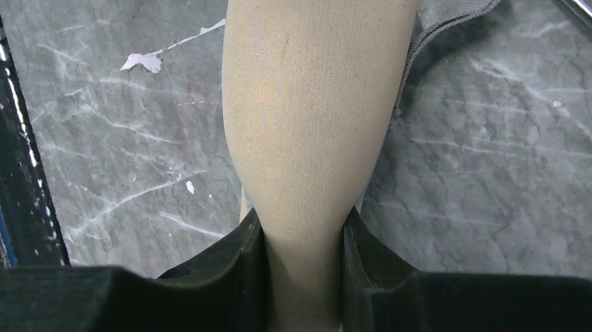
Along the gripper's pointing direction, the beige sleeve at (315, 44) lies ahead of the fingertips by 1.4 cm.
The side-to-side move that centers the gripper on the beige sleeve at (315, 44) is 0.4 cm to the right.
